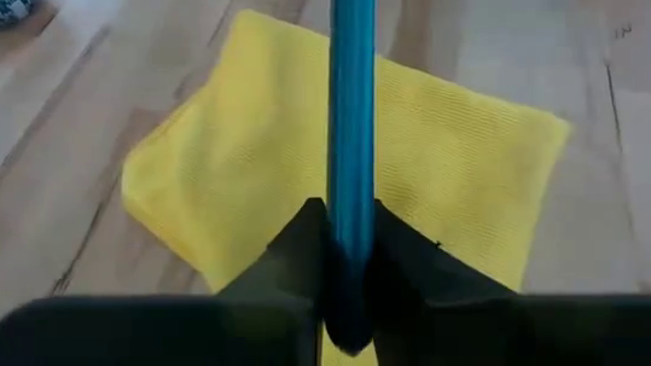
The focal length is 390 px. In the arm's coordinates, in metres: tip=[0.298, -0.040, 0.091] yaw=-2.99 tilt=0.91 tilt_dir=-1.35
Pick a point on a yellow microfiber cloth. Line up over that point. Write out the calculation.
Yellow microfiber cloth: at (225, 170)
Going straight down, the gripper lands at: (344, 221)
Offset right in the image ≈ -0.066 m
Offset up in the image ≈ 0.071 m
Image right, in the arm's axes = (cos(yaw), sin(yaw)) = (cos(-2.99), sin(-2.99)) = (-0.989, -0.151)
Image up, in the arm's axes = (-sin(yaw), cos(yaw)) = (0.151, -0.989)
Move = offset right * image right + offset up * image up = -0.066 * (-0.989, -0.151) + 0.071 * (0.151, -0.989) = (0.076, -0.060) m
Goal = tip + move = (0.298, -0.040) + (0.076, -0.060) = (0.374, -0.100) m
Length of the move = sqrt(0.076^2 + (-0.060)^2) = 0.097 m
Already lined up (within 0.02 m)? 0.097 >= 0.02, so no
